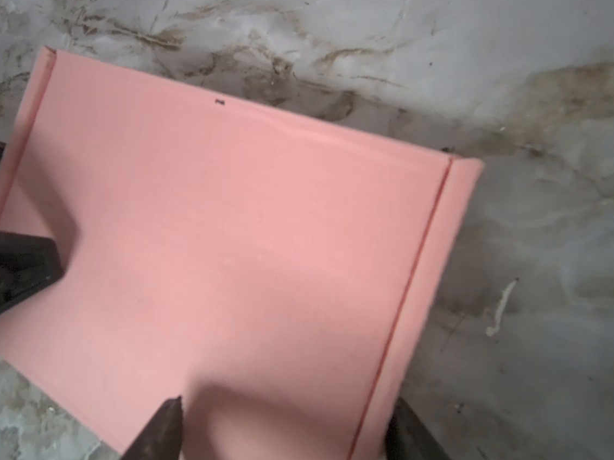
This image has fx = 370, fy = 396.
Say the depth of the spot at pixel (273,366). 93 mm
which is deeper the spot at pixel (447,212) or the spot at pixel (546,204) The spot at pixel (546,204)
Depth reading at the spot at pixel (168,264)? 105 mm
